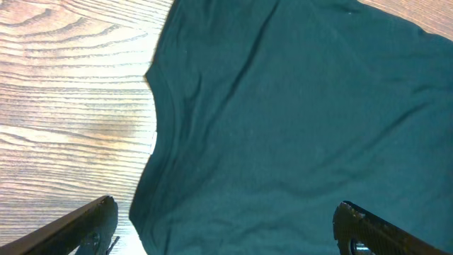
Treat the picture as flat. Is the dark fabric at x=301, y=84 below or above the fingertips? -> Above
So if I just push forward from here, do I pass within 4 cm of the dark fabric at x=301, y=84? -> No
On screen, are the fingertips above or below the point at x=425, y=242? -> Above
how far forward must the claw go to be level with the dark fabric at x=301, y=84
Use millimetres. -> 243 mm
